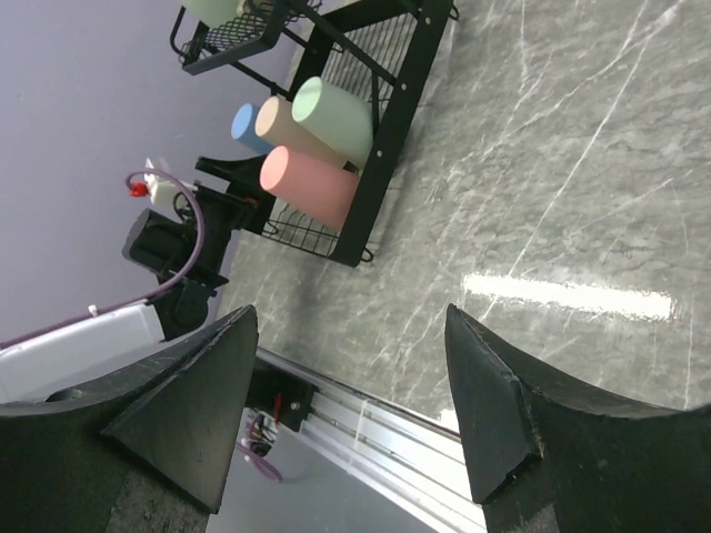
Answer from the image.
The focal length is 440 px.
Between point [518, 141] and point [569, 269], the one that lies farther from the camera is point [518, 141].
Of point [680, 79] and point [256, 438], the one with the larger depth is point [256, 438].
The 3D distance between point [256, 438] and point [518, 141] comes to 565 mm.
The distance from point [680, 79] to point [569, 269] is 192 mm.
